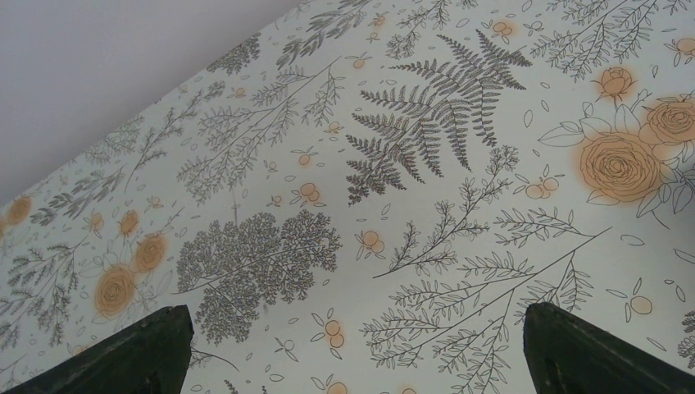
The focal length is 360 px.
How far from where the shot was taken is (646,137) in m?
0.205

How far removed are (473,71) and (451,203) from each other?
98mm

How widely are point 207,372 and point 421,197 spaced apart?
185 mm

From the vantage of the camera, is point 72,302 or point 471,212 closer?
point 471,212

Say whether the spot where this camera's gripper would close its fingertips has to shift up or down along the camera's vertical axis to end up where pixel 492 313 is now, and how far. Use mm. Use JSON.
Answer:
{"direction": "down", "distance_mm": 32}

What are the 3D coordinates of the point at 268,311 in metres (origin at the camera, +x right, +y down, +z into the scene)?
(-0.054, 0.078, 0.238)

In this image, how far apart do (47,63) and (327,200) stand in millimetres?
247

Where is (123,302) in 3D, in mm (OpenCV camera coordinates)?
(-176, 83, 274)

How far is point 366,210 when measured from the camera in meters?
0.240

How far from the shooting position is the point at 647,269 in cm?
18.5

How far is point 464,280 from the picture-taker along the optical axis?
20.9 cm

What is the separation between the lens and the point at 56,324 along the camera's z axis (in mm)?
285

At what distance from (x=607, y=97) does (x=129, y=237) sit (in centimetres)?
36.4

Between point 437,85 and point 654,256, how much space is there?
0.163 m

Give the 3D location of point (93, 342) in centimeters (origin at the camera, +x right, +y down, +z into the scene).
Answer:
(-19.7, 11.3, 27.0)

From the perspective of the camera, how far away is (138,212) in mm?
298

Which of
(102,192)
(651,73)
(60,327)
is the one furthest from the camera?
(102,192)

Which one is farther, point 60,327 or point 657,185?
point 60,327

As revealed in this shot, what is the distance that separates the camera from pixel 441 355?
201mm

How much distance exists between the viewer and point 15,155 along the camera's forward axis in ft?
1.067

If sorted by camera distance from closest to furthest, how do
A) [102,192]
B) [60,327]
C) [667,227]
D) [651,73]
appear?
[667,227] < [651,73] < [60,327] < [102,192]

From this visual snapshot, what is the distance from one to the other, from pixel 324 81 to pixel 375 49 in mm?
47

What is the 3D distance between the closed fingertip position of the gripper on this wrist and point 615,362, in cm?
5.6

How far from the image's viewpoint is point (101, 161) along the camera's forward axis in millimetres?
330

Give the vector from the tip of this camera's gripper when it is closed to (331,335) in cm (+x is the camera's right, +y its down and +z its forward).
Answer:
(-1.3, 5.3, 12.7)

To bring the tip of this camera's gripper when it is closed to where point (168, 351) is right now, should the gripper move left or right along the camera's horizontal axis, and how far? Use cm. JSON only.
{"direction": "left", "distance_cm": 4.5}

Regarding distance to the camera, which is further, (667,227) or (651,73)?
(651,73)
